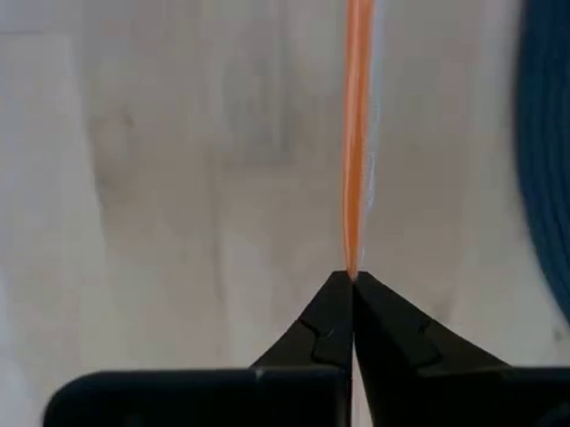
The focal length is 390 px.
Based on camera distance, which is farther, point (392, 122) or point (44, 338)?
point (44, 338)

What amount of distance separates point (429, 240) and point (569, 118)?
64 millimetres

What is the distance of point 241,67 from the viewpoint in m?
0.135

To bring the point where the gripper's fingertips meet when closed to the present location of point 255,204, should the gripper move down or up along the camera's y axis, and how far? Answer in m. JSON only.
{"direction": "up", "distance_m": 0.024}

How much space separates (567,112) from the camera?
0.126 meters

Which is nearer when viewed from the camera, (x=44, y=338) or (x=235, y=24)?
(x=235, y=24)

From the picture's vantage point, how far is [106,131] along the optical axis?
0.146 metres

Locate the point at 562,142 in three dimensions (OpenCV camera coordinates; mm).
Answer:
(98, -25, 129)

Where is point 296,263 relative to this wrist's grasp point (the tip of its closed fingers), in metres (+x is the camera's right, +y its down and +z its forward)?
(-0.013, 0.000, 0.046)

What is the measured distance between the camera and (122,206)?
155mm

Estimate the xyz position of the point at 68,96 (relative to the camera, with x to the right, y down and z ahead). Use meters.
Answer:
(-0.078, -0.042, 0.144)

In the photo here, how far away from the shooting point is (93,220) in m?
0.157

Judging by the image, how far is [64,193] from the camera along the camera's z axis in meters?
0.155

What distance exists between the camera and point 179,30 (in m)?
0.133

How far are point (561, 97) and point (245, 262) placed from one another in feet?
0.425

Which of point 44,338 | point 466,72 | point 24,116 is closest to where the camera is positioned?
point 466,72

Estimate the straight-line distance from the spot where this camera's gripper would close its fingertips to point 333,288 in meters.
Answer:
0.018

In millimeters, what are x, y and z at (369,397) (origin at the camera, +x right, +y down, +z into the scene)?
(19, 42, 86)

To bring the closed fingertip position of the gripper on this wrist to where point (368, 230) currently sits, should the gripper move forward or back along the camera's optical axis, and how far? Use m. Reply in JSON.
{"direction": "forward", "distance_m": 0.039}

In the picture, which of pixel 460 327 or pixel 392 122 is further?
pixel 460 327

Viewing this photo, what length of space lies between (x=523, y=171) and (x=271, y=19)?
0.341 ft

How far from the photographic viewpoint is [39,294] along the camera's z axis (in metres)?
0.170

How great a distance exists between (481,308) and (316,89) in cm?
11.0

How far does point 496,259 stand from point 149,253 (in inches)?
5.48

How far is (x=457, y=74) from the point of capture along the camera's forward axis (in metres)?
0.128

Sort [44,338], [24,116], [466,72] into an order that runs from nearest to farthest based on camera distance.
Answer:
1. [466,72]
2. [24,116]
3. [44,338]

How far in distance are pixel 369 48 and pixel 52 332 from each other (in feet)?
0.580
